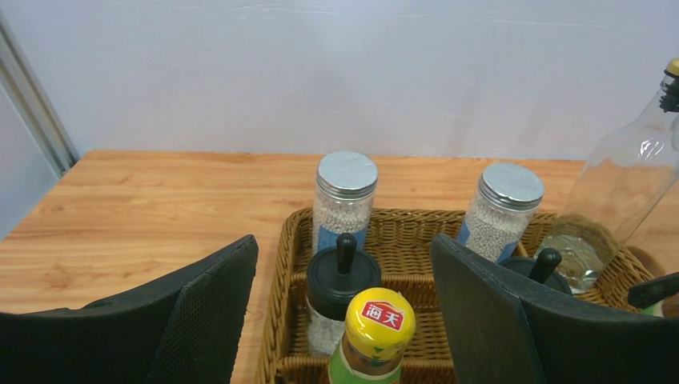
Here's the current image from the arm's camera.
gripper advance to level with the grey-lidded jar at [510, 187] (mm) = 130
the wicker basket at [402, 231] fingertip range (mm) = 298
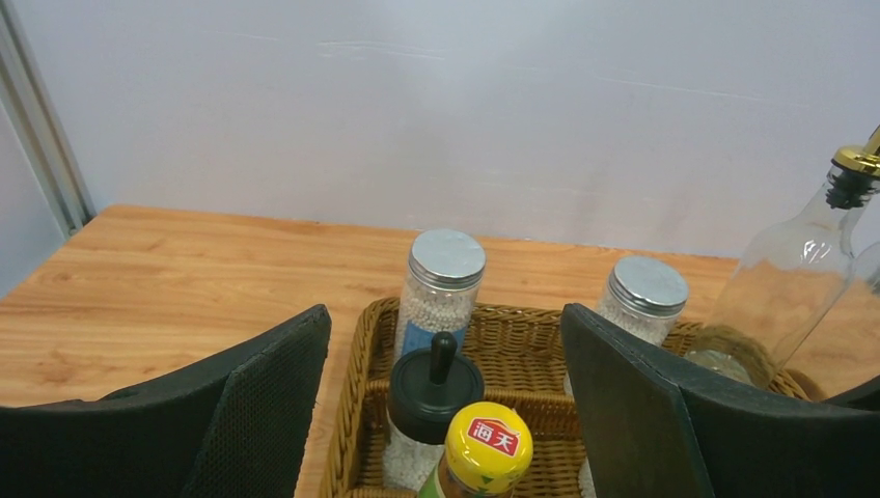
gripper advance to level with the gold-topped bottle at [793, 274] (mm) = 117
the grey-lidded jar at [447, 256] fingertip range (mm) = 181
